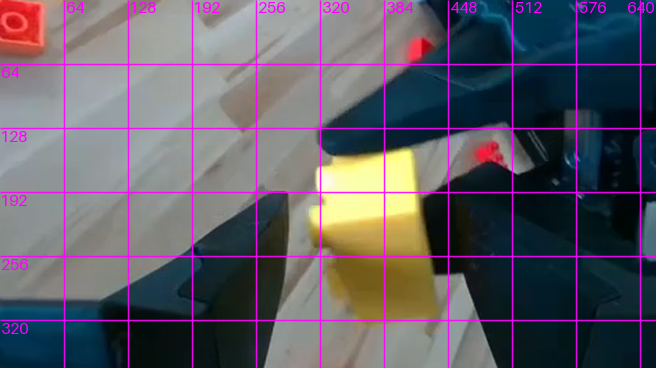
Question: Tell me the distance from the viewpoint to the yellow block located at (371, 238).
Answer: Seen from the camera, the yellow block located at (371, 238) lies at a depth of 9.2 centimetres.

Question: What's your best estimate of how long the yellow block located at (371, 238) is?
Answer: Tip to tip, the yellow block located at (371, 238) measures about 3.8 centimetres.

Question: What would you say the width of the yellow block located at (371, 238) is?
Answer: The physical width of the yellow block located at (371, 238) comes out to 2.2 centimetres.

